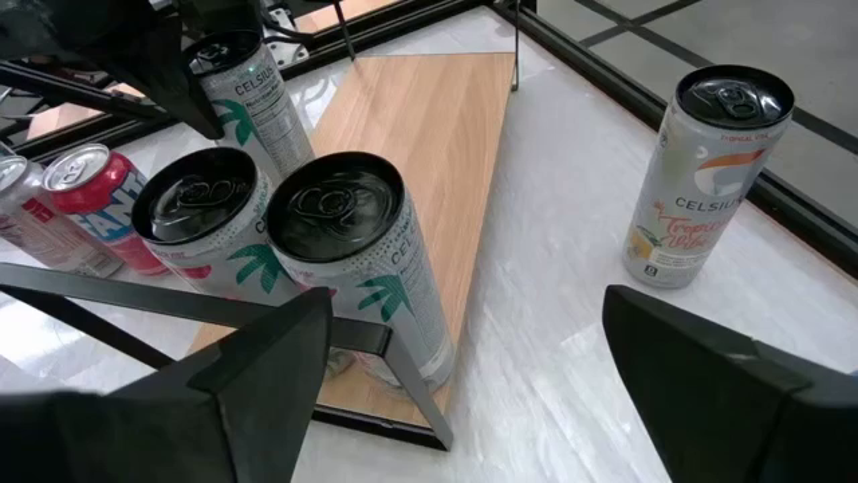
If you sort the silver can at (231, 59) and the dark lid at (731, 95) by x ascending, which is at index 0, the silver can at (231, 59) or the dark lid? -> the silver can
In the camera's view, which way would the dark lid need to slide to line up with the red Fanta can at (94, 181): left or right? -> left
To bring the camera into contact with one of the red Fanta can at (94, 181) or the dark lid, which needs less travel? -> the dark lid
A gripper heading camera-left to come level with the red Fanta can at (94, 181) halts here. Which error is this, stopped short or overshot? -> stopped short
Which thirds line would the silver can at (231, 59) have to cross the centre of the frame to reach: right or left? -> right
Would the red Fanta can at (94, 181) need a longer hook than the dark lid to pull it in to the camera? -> yes
